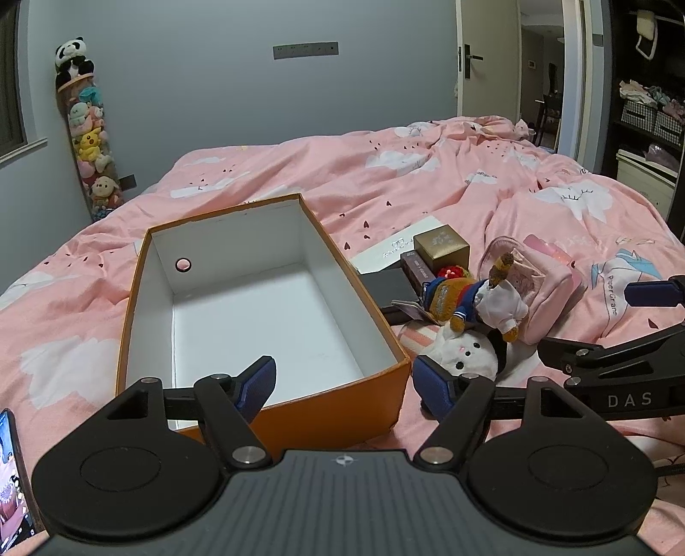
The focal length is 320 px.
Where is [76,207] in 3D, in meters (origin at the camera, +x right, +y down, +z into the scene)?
(-1.702, -0.504, 1.473)

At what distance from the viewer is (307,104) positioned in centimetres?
186.6

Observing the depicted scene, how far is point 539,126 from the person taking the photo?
3.573m

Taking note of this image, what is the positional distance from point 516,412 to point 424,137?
1210 millimetres

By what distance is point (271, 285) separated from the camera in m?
0.451

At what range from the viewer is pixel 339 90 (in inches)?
72.98

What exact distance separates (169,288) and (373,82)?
2.060 metres

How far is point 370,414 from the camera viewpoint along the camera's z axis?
237 mm

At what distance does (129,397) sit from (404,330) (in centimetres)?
29.2

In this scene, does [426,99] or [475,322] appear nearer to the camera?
[475,322]

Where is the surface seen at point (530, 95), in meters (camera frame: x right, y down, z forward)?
(2.659, -2.719, 3.367)

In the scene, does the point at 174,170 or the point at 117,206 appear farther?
the point at 117,206

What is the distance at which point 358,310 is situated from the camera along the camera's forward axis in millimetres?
297

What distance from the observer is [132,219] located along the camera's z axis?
1.944 feet

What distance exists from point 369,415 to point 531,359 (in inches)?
6.89

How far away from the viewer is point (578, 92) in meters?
2.127

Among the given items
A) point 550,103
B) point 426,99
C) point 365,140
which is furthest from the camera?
point 550,103

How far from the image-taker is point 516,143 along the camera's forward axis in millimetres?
1065

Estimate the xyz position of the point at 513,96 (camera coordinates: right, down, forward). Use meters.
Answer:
(1.376, -1.531, 1.973)

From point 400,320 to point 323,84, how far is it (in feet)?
6.536

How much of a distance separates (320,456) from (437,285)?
0.315 meters

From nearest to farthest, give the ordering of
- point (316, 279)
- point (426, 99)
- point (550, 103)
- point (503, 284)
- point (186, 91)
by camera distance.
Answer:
point (503, 284)
point (316, 279)
point (186, 91)
point (426, 99)
point (550, 103)
